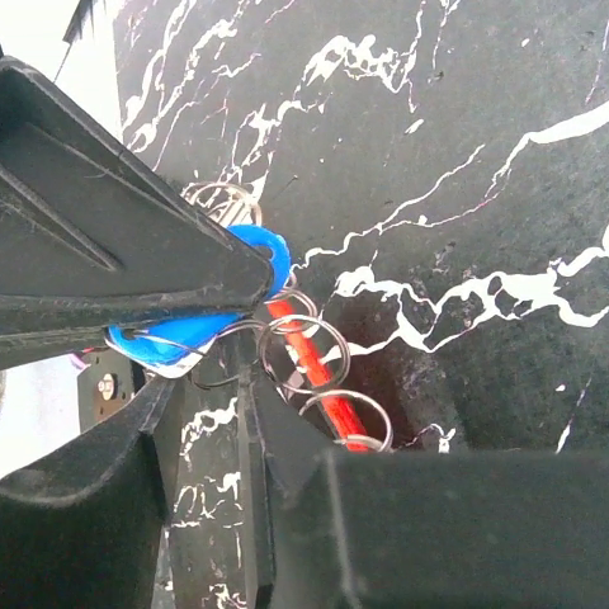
Query: For alignment with the tiny blue-headed key @ (155, 345), would you move the gripper left or right?
Result: left
Query: What depth would a depth sensor at the camera report for the tiny blue-headed key @ (155, 345) in meters? Digits only.
Result: 0.124
